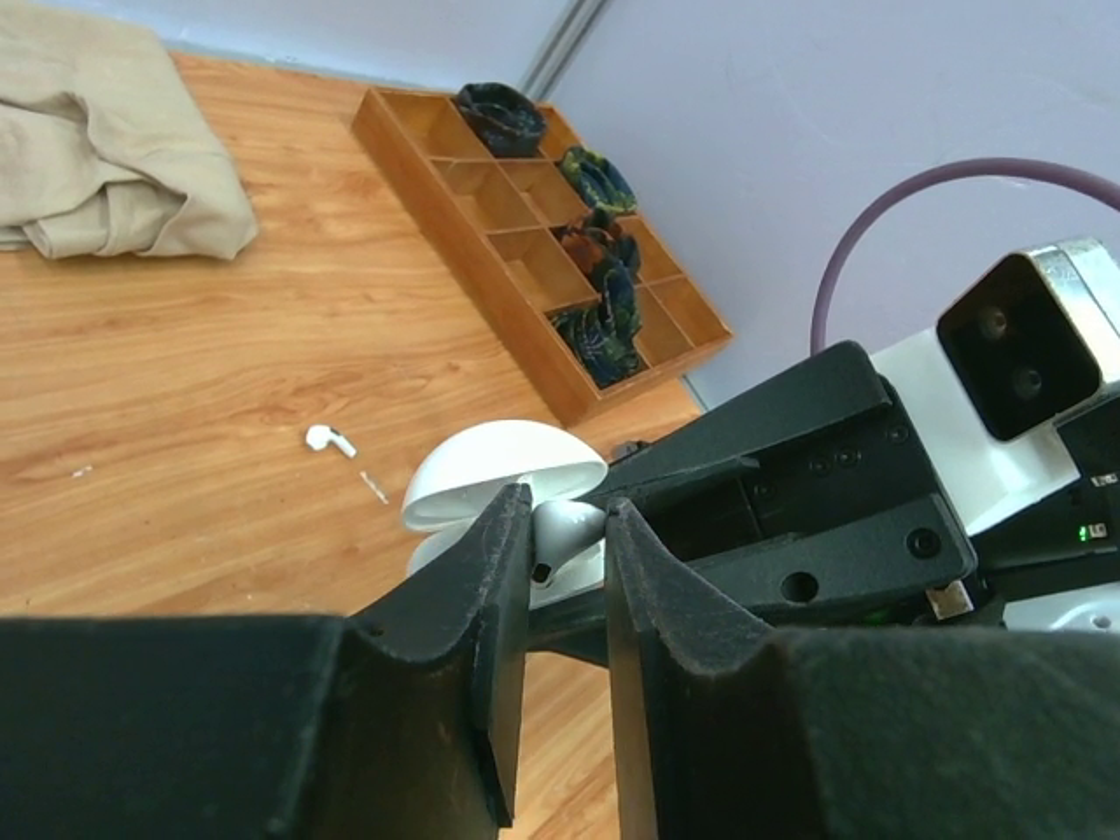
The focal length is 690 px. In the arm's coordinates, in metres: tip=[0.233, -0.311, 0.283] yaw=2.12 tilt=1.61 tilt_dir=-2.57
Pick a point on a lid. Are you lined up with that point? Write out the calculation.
Lid: pixel (487, 455)
Where the gripper would land if lowered vertically: (251, 788)
Gap right in the picture ≈ -0.021 m, ignoring height (the point only appears right of the landing spot because of the viewpoint)
Gap up in the picture ≈ 0.006 m
Picture right, in the arm's axes = (cos(yaw), sin(yaw)) = (cos(2.12), sin(2.12)) = (-0.522, 0.853)
Picture up, in the arm's axes = (-sin(yaw), cos(yaw)) = (-0.853, -0.522)
Move = gap right * picture right + gap up * picture up = -0.021 * (-0.522, 0.853) + 0.006 * (-0.853, -0.522) = (0.006, -0.021) m
Goal = tip + move = (0.233, -0.311) + (0.006, -0.021) = (0.239, -0.332) m
Distance to move = sqrt(0.006^2 + (-0.021)^2) = 0.022 m
Lined up (within 0.02 m)? 0.022 >= 0.02, so no
